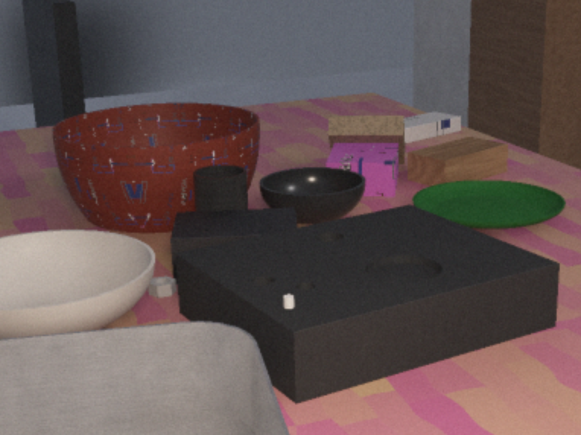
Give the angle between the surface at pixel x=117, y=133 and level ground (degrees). 83 degrees
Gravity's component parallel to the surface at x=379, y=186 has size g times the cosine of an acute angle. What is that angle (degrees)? 0 degrees
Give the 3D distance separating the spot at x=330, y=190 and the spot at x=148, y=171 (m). 0.203 m
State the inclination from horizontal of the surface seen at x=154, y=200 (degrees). 73 degrees
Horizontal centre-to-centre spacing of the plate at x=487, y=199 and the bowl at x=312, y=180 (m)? 0.168 m
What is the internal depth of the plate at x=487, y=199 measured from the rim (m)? 0.011 m
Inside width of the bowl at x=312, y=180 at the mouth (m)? 0.097 m
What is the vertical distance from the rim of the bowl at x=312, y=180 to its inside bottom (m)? 0.031 m
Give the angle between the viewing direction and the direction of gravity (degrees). 73 degrees
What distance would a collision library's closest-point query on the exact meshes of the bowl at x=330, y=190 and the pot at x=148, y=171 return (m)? 0.009 m
